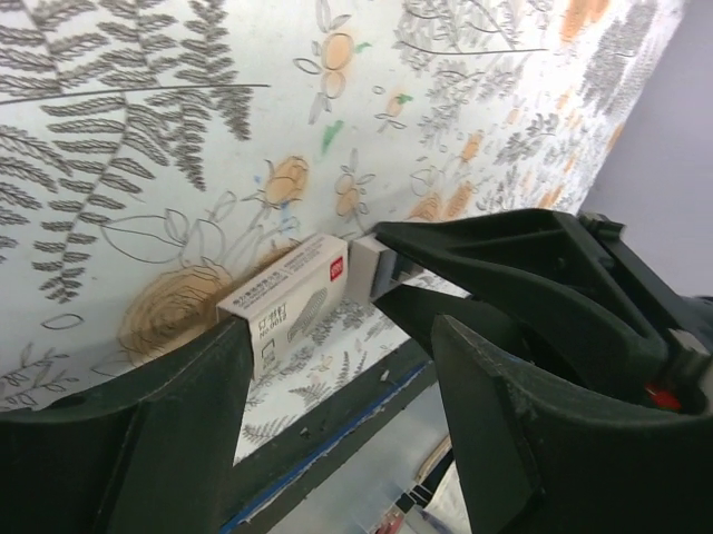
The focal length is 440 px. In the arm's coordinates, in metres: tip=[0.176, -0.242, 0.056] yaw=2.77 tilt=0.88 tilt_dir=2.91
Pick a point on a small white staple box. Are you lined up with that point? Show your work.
Small white staple box: at (285, 300)
Spot straight below the gripper: (299, 294)
Gap right in the image ≈ -0.007 m
Gap up in the image ≈ 0.002 m
Image right, in the arm's axes = (cos(yaw), sin(yaw)) = (cos(2.77), sin(2.77)) = (-0.932, 0.363)
Image up, in the arm's axes = (-sin(yaw), cos(yaw)) = (-0.363, -0.932)
Move = gap right × image right + gap up × image up = -0.007 × (-0.932, 0.363) + 0.002 × (-0.363, -0.932) = (0.006, -0.004) m
Target = tip + move = (0.176, -0.242) + (0.006, -0.004) = (0.182, -0.246) m
Length of the move = √(0.006² + (-0.004)²) = 0.007 m
Lined up (within 0.02 m)? 0.007 < 0.02, so yes
